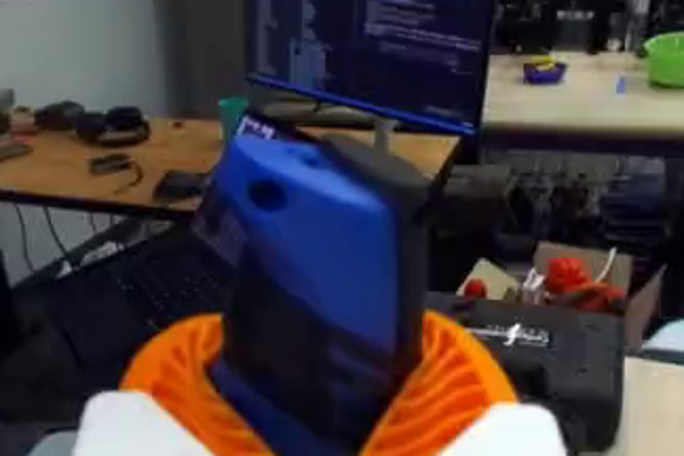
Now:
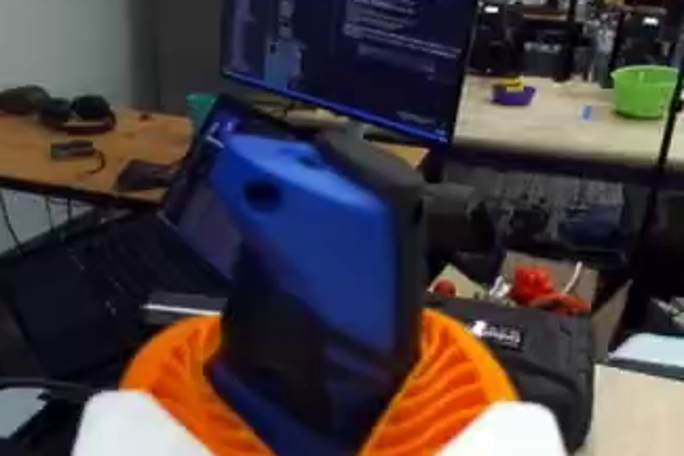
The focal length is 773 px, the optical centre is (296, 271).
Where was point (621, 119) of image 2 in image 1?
[657, 89]
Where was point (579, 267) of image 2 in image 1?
[613, 253]
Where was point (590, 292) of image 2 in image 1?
[624, 279]
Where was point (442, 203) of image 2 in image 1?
[478, 186]
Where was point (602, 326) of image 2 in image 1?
[637, 313]
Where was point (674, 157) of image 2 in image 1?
out of view
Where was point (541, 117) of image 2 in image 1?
[573, 93]
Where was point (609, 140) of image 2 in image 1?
[644, 113]
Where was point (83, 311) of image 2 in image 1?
[127, 331]
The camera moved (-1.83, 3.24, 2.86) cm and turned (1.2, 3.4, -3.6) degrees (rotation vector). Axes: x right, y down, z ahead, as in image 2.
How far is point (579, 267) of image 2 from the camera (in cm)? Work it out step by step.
In image 1: (613, 253)
Lens distortion: small
With the camera's turn undone = (613, 253) rotated by (-1.2, -3.4, 3.6) degrees = (561, 287)
Parallax in y = 287 - 267 = 20 px
Pixels from centre = 287 - 271 = 16 px
Depth = (focal length * move down - pixels from centre * move ahead) / parallax = (773 * 3.24 - 16 * 2.86) / 20 = (2504.52 - 45.76) / 20 = 2458.76 / 20 = 122.9 cm
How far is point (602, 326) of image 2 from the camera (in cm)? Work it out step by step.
In image 1: (637, 313)
Lens distortion: small
With the camera's turn undone = (637, 313) rotated by (-1.2, -3.4, 3.6) degrees = (580, 348)
Parallax in x = 580 - 602 = -22 px
Pixels from centre = 580 - 296 = 284 px
Depth = (focal length * move right - pixels from centre * move ahead) / parallax = (773 * (-1.83) - 284 * 2.86) / (-22) = (-1414.59 - 812.24) / (-22) = -2226.83 / (-22) = 101.2 cm
